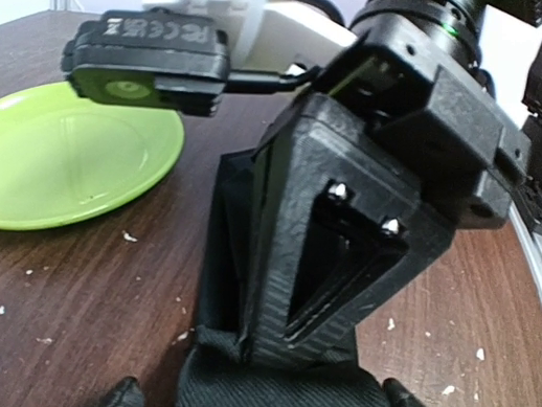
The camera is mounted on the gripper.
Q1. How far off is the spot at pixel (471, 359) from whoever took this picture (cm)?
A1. 13.9

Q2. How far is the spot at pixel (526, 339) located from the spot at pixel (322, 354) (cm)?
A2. 14.1

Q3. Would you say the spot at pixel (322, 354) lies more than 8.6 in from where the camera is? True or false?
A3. false

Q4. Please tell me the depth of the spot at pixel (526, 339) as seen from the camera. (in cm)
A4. 15.5

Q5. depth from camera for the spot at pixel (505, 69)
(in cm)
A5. 43.8

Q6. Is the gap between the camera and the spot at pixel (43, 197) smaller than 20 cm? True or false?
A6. true

